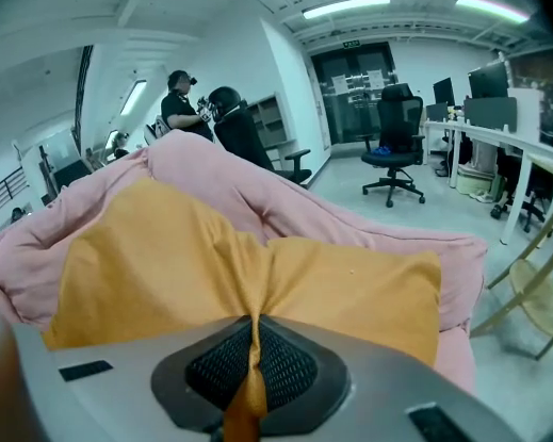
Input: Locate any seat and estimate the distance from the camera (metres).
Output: (222,184), 0.27m
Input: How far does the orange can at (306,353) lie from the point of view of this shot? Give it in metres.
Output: no orange can in this image
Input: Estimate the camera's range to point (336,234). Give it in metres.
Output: 0.25
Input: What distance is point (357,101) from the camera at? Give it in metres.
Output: 3.16
